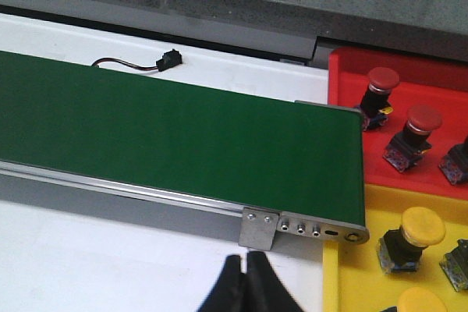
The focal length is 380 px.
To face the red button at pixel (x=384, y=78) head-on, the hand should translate 16.3 cm to the right and 2.1 cm up.
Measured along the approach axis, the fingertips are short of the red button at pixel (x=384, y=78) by 37.6 cm.
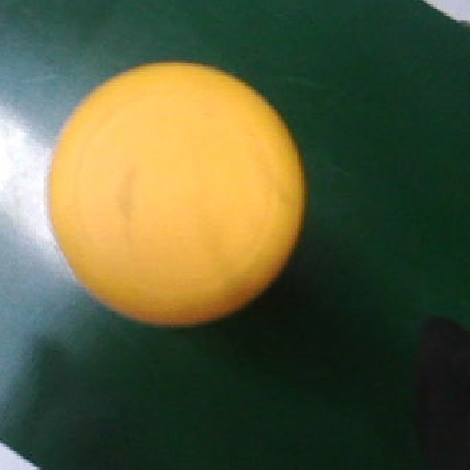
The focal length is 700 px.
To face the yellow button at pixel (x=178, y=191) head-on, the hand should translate 0.4 cm to the left and 3.2 cm up.
